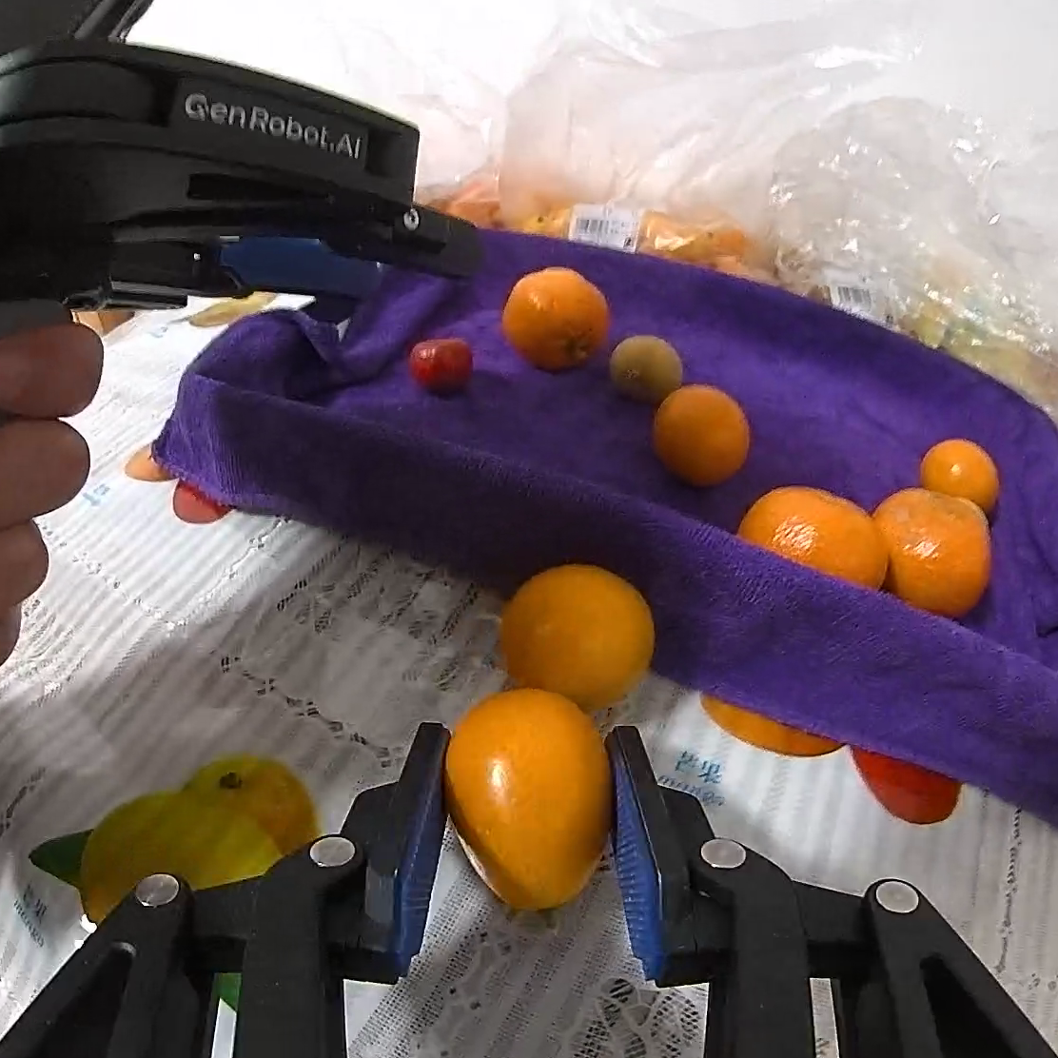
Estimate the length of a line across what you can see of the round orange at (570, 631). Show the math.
Actual span ≈ 3.4 cm
Edge pixels: (503, 607), (651, 661)
Apparent span = √((651 − 503)² + (661 − 607)²) = 158 px
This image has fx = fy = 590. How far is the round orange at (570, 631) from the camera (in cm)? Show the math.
Distance from the camera = focal length × actual span / apparent span = 590 × 3.4 / 158 = 12.7 cm
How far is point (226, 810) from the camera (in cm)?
11.8
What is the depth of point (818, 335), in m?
0.244
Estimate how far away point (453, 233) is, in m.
0.136
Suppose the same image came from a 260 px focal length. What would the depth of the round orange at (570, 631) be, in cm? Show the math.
Distance from the camera = focal length × actual span / apparent span = 260 × 3.4 / 158 = 5.6 cm
